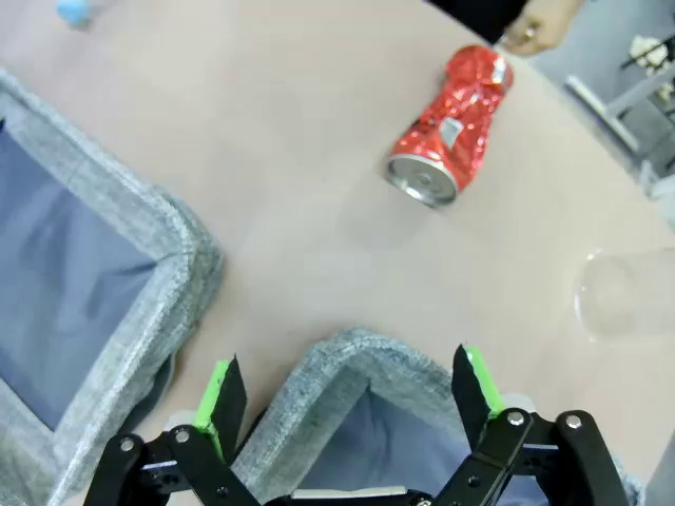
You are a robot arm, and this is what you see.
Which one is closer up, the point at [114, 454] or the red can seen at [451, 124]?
The point at [114, 454]
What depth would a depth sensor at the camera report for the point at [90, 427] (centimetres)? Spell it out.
Fifteen centimetres
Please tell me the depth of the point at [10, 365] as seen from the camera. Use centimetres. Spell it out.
Twenty-one centimetres
